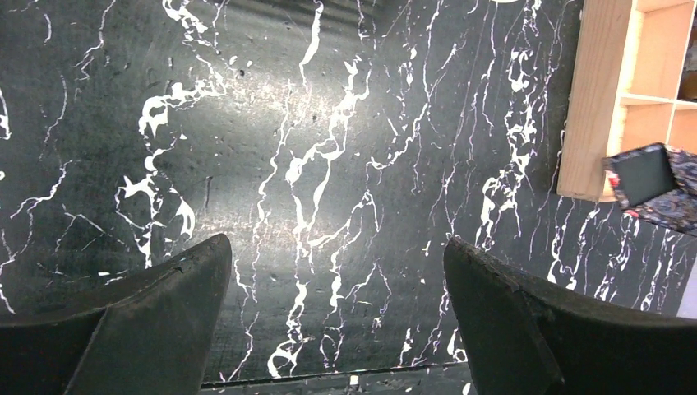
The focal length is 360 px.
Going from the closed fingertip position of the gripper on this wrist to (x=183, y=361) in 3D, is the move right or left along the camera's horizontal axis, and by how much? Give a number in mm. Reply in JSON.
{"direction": "left", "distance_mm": 44}

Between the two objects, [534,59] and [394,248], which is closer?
[394,248]

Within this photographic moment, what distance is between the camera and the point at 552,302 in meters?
0.078

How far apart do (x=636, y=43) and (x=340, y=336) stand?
1.618 ft

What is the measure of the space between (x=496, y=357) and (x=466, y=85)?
0.297 m

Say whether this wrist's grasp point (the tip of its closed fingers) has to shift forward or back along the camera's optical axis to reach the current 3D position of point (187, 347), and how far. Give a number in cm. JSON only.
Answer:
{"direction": "back", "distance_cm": 4.3}

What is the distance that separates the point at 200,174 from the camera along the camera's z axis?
10.11 inches

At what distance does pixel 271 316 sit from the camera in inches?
11.89

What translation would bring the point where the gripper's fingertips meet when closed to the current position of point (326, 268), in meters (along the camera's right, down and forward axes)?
(-0.011, 0.042, 0.166)

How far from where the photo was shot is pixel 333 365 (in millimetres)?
338

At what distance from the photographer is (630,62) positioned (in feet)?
1.418

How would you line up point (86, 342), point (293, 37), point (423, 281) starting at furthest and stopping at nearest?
point (423, 281) → point (293, 37) → point (86, 342)

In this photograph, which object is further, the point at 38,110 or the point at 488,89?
the point at 488,89

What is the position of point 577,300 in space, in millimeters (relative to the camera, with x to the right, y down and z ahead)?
(54, 23, 81)

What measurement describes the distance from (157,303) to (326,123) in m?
0.222

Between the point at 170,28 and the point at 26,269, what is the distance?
18.1 centimetres

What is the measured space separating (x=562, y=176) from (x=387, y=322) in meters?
0.271

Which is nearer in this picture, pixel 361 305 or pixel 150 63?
pixel 150 63

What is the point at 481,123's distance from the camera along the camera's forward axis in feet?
1.171

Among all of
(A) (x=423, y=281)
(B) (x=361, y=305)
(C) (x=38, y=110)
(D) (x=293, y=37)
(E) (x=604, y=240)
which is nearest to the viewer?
(C) (x=38, y=110)

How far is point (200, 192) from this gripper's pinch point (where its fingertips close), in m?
0.151

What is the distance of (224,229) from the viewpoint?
0.272 meters

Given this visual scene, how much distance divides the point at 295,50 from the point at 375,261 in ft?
0.638

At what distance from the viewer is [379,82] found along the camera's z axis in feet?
0.991

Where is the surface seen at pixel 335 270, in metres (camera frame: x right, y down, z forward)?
(-0.006, 0.062, 0.319)

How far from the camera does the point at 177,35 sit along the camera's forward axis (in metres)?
0.234

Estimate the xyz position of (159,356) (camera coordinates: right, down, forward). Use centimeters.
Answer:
(-4.7, 4.0, 9.1)
